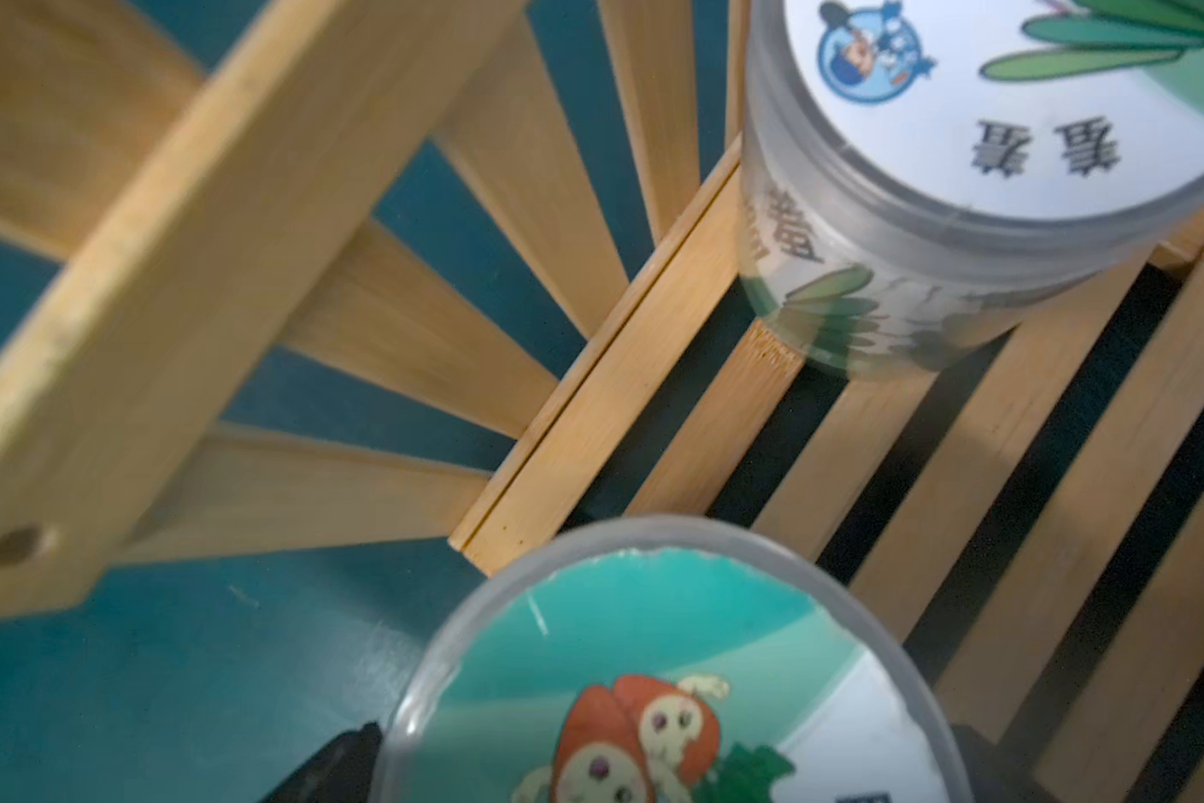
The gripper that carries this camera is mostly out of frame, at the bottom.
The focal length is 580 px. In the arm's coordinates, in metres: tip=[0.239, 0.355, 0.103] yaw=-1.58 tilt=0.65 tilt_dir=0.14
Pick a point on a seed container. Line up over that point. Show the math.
Seed container: at (675, 757)
Where the gripper would land: (647, 769)
Error right in the picture ~ 0.006 m
Error up in the picture ~ 0.009 m
Picture right, in the arm's axes = (cos(yaw), sin(yaw)) = (cos(-1.58), sin(-1.58)) = (-0.009, -1.000)
Picture up, in the arm's axes = (-sin(yaw), cos(yaw)) = (1.000, -0.009)
Move = error right * picture right + error up * picture up = 0.006 * (-0.009, -1.000) + 0.009 * (1.000, -0.009) = (0.009, -0.006) m
Goal = tip + move = (0.239, 0.355) + (0.009, -0.006) = (0.248, 0.349) m
Distance to move = sqrt(0.009**2 + (-0.006)**2) = 0.011 m
Already lined up (within 0.02 m)? 0.011 < 0.02, so yes
